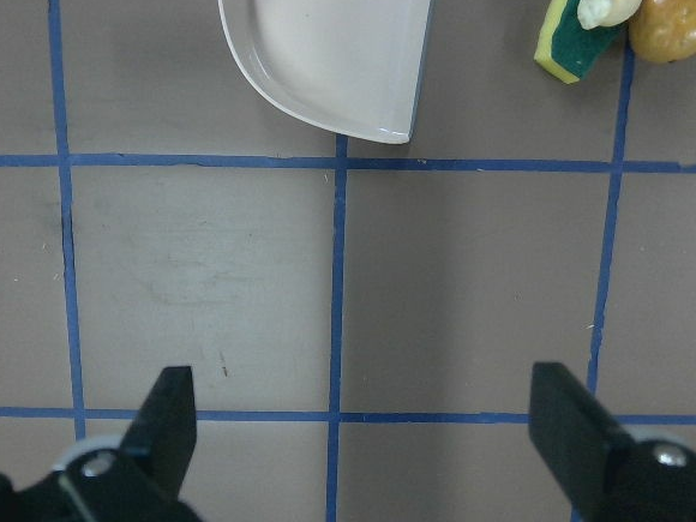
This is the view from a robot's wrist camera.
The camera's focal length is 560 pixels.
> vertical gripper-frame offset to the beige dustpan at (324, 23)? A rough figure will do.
14 cm up.
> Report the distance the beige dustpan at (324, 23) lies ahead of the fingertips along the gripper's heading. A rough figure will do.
Roughly 34 cm.
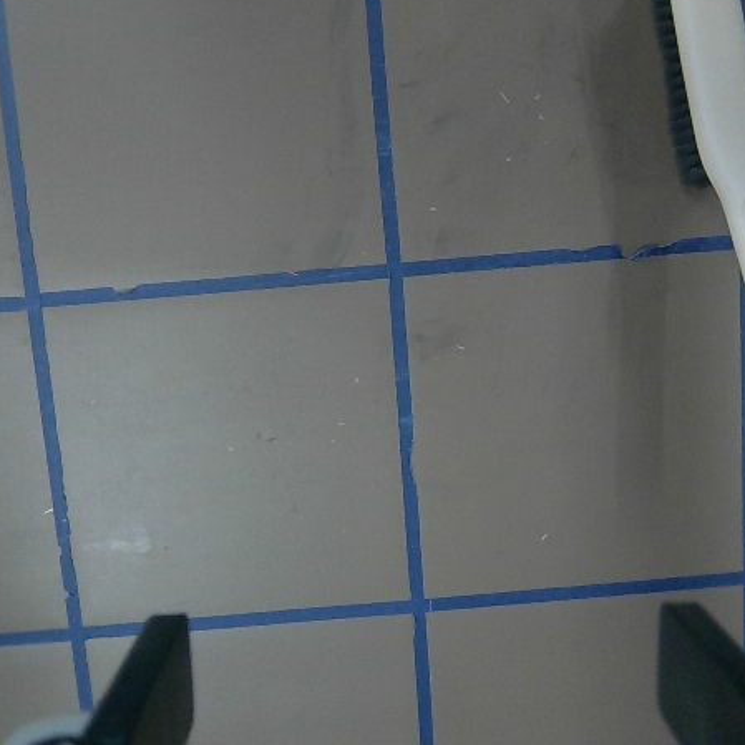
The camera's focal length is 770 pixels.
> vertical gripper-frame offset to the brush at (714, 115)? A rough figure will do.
16 cm up.
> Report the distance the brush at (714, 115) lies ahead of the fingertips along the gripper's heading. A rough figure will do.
Roughly 31 cm.
